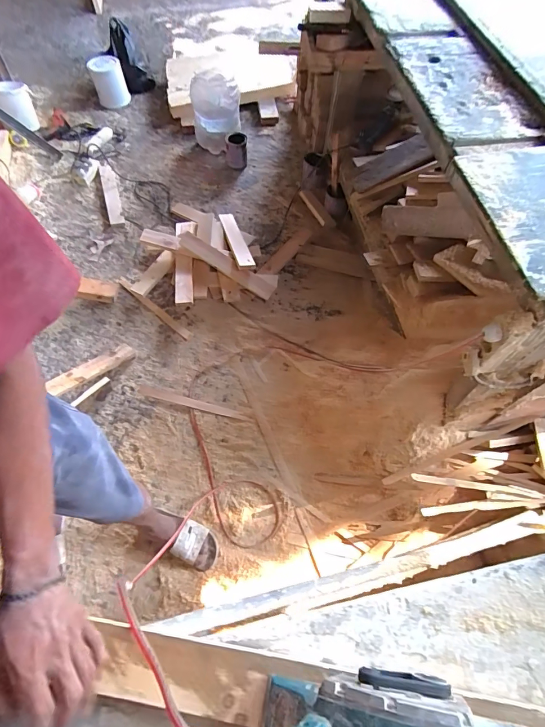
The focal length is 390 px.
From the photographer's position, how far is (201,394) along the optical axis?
141.8 centimetres

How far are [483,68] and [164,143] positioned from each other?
164.4cm

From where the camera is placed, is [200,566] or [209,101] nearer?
[200,566]

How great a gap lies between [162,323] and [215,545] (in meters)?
0.85

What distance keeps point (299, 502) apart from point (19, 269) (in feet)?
3.58

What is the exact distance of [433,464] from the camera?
1128mm

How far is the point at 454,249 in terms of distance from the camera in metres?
1.30

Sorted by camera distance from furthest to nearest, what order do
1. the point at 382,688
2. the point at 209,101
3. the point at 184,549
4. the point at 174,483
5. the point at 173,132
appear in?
the point at 173,132
the point at 209,101
the point at 174,483
the point at 184,549
the point at 382,688

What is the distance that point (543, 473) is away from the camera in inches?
39.26

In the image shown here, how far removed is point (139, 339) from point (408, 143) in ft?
4.21

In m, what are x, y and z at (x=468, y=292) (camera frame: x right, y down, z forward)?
(0.603, -0.217, 1.185)

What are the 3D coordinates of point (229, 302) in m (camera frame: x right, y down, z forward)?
(-0.176, -0.251, 1.594)

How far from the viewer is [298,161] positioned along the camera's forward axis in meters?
1.96

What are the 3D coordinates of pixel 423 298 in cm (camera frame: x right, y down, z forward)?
(49.6, -21.3, 126.3)

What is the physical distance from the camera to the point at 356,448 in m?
1.21

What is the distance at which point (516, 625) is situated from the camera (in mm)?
469

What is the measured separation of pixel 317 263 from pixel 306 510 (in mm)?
1031

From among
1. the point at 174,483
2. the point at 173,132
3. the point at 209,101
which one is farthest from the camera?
the point at 173,132

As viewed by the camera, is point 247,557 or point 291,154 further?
point 291,154

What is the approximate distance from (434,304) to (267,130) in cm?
155.9

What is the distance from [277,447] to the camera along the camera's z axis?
1.31m

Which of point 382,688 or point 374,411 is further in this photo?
point 374,411

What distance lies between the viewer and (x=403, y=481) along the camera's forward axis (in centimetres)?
112.2
